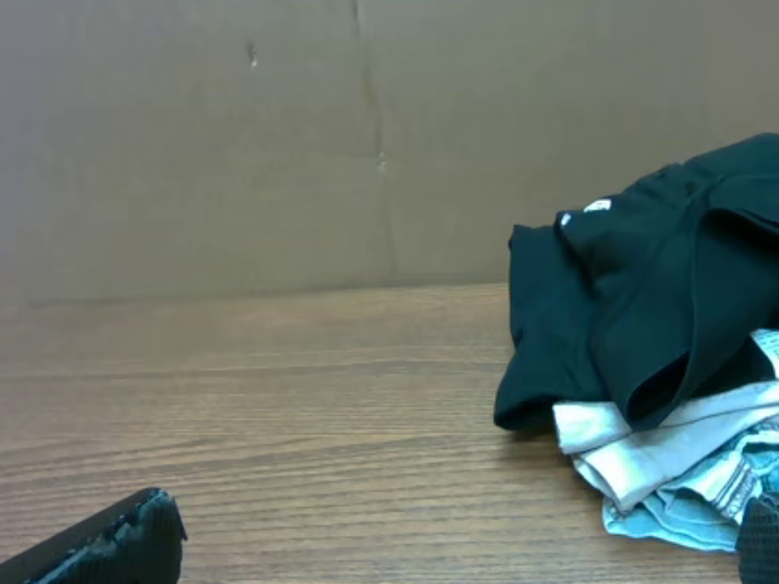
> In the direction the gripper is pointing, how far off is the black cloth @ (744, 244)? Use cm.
21 cm
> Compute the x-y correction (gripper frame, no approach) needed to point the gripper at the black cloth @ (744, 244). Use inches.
6 in to the right and 1 in down
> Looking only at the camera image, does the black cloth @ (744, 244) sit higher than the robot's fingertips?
yes
